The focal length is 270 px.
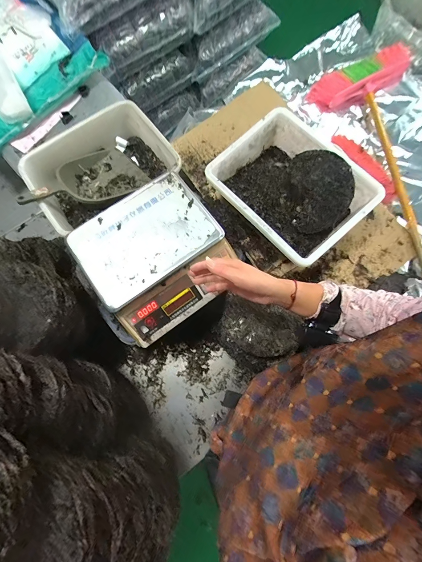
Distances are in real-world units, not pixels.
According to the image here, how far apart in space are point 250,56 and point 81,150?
3.777ft

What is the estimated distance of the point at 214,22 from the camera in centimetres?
111.5

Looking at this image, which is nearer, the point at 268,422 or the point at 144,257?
the point at 268,422

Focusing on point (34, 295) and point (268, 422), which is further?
point (34, 295)

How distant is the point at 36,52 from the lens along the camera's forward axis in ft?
2.86

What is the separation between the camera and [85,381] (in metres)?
0.62

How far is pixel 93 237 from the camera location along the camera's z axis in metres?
0.64

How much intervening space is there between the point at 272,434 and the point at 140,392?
0.60 meters

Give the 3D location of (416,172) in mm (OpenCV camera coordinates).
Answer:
(624, -329, 814)

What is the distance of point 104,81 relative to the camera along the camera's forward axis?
0.89 metres

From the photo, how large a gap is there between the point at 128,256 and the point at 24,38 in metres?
0.90

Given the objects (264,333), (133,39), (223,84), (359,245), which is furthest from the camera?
(223,84)

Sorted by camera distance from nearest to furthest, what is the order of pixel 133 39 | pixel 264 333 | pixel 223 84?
pixel 264 333 < pixel 133 39 < pixel 223 84

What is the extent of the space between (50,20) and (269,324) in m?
1.21

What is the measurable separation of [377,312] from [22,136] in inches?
41.91

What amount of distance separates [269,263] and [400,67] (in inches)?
28.90

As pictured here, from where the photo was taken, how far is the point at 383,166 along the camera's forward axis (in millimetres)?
821

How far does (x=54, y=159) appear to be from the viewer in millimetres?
795

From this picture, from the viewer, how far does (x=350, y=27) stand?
783 mm

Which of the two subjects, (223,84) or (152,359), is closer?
(152,359)

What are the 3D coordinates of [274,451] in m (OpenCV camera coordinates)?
(0.069, 0.183, 0.289)

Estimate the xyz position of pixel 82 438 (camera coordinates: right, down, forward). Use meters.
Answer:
(-0.249, 0.306, 0.520)

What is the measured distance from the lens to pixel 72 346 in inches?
30.88
